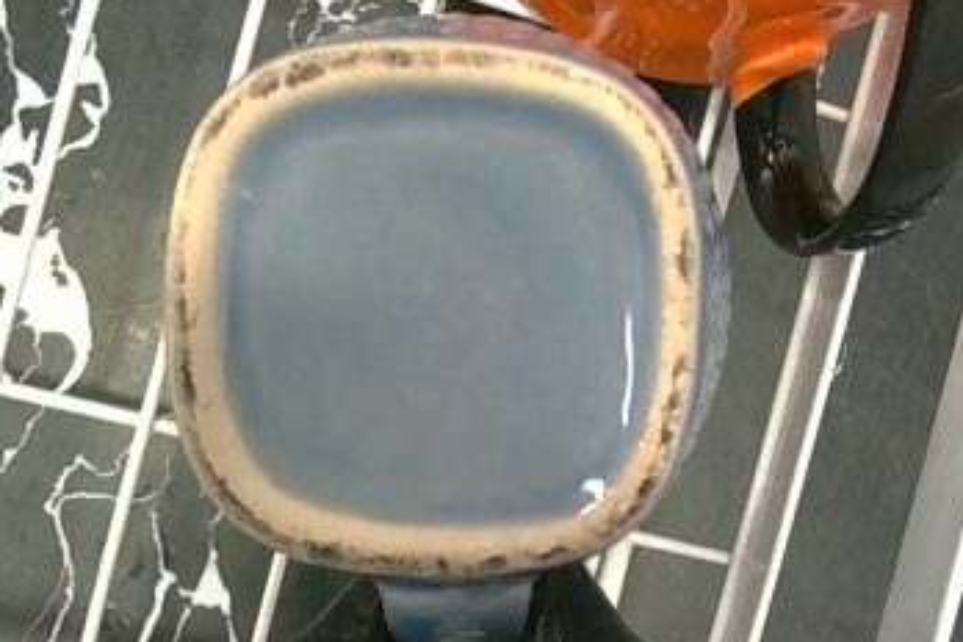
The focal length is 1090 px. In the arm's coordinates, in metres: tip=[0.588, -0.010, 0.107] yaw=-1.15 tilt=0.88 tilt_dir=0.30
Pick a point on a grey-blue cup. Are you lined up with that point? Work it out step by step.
Grey-blue cup: at (446, 253)
Going straight down, the gripper lands at: (471, 564)
Gap right in the image ≈ -0.009 m
Gap up in the image ≈ 0.033 m
Image right, in the arm's axes = (cos(yaw), sin(yaw)) = (cos(-1.15), sin(-1.15)) = (0.408, -0.913)
Image up, in the arm's axes = (-sin(yaw), cos(yaw)) = (0.913, 0.408)
Move = gap right × image right + gap up × image up = -0.009 × (0.408, -0.913) + 0.033 × (0.913, 0.408) = (0.026, 0.022) m
New position = tip + move = (0.588, -0.010) + (0.026, 0.022) = (0.614, 0.012) m
Distance to move = √(0.026² + 0.022²) = 0.034 m
Lined up (within 0.02 m)? 0.034 ≥ 0.02, so no
